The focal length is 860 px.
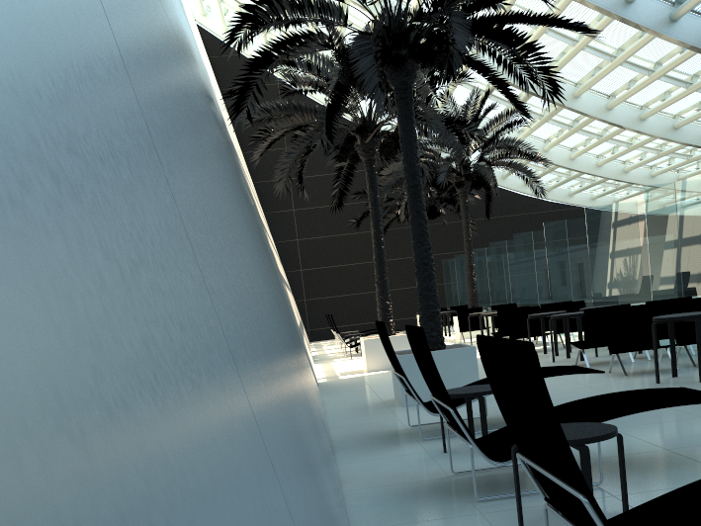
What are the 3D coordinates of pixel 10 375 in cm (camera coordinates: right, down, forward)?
(-20, 7, 51)

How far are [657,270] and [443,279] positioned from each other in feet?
73.5

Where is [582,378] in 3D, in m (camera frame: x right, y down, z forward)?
(3.13, 1.54, 11.47)

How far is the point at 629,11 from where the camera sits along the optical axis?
58.3ft

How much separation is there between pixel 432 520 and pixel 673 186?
34.0 feet

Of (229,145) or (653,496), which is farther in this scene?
(229,145)

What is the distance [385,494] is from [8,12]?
5.30 meters

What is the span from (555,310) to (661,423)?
1027 cm

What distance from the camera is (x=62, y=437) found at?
56cm

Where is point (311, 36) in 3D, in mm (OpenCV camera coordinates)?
(-460, -2681, 10965)

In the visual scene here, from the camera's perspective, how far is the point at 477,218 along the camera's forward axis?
36.4 m

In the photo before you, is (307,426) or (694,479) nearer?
(307,426)

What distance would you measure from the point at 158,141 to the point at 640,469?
473cm

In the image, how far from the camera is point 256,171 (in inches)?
1418

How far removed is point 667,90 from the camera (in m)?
22.5

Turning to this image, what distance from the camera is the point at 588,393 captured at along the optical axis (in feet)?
32.5

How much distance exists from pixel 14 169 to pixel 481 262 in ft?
90.8

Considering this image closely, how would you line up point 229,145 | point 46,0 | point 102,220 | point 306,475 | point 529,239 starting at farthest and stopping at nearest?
point 529,239 > point 229,145 > point 306,475 > point 46,0 > point 102,220

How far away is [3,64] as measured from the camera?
0.81 meters

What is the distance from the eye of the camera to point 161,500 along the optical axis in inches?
29.6

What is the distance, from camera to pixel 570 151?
30012 mm

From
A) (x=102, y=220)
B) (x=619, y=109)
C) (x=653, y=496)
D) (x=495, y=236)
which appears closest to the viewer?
(x=102, y=220)

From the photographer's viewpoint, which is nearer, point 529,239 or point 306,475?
point 306,475
